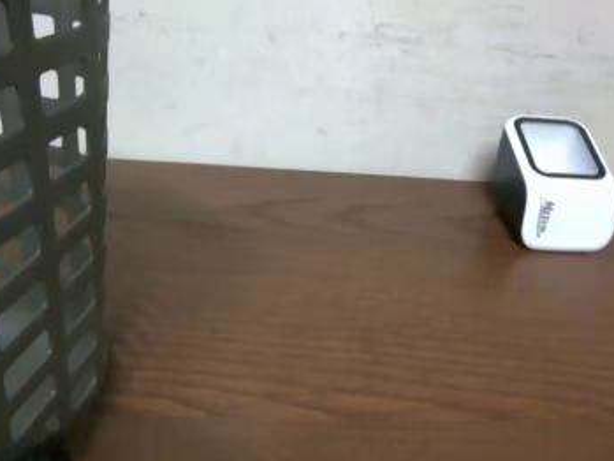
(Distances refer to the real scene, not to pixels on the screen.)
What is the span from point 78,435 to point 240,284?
0.16 m

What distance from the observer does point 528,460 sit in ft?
0.97

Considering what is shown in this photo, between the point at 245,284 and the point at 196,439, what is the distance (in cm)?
14.6

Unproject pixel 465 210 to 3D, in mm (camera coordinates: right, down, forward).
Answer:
(158, -20, 559)

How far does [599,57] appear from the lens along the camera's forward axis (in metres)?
0.56

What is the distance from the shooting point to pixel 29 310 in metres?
0.21

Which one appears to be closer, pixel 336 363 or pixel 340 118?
pixel 336 363

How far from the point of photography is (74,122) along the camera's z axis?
202 millimetres

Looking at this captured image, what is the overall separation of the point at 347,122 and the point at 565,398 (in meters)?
0.36

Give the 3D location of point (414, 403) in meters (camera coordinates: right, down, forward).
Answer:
(0.063, 0.102, 0.327)

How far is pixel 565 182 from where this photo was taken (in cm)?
46.8

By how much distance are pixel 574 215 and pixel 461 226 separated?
3.93 inches

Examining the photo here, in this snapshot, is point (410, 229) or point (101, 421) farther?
point (410, 229)

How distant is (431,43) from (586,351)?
0.33m

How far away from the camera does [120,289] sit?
0.41 meters

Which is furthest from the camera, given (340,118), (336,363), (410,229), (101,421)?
(340,118)

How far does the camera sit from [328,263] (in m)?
0.46

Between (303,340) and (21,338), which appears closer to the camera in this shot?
(21,338)

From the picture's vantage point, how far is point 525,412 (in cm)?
32.6

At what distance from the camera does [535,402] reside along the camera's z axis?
1.095 ft

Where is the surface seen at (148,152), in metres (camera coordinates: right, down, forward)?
(-0.166, -0.082, 0.621)

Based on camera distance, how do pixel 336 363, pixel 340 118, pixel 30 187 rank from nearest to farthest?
pixel 30 187 → pixel 336 363 → pixel 340 118

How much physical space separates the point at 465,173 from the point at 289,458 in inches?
16.66
